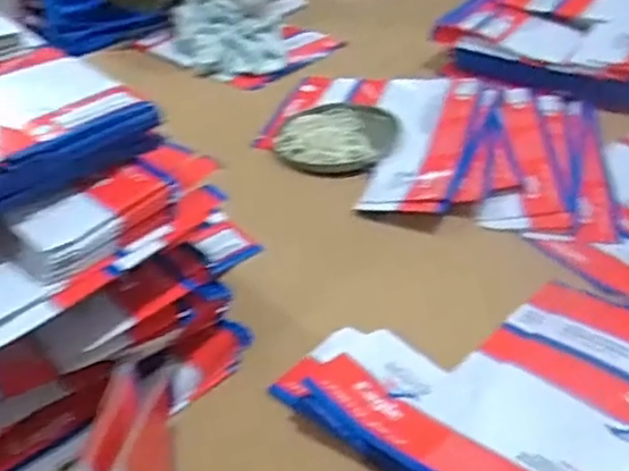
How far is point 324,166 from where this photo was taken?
0.907 m

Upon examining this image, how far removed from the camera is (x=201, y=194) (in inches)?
22.05

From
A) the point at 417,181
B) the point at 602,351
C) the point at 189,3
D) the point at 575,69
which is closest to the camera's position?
the point at 602,351

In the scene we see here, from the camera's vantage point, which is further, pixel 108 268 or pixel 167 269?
pixel 167 269

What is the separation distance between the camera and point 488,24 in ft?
3.625

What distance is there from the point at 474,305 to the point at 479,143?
10.16 inches

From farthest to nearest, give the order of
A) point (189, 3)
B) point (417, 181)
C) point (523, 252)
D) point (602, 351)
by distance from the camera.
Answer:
point (189, 3) > point (417, 181) > point (523, 252) > point (602, 351)

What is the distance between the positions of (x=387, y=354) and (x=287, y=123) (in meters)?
0.464

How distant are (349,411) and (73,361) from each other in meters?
0.214

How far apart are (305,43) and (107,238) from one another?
79.5 cm

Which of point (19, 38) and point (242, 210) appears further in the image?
point (242, 210)

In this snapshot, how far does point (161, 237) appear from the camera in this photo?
52.7cm

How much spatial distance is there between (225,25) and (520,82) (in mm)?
493

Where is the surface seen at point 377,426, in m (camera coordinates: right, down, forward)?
(0.050, 0.152, 0.555)

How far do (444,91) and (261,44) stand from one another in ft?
1.087

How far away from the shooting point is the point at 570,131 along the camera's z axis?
91.9 cm

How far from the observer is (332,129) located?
0.959 metres

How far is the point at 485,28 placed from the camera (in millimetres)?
1100

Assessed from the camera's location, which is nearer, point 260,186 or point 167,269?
point 167,269

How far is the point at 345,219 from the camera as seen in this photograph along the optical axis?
33.07 inches

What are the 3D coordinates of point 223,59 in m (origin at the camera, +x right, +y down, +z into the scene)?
(-0.143, -0.276, 1.157)

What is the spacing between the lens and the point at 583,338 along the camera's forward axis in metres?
0.625

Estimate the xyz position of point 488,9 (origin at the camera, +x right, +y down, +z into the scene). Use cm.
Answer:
(28.4, -36.5, 117.0)
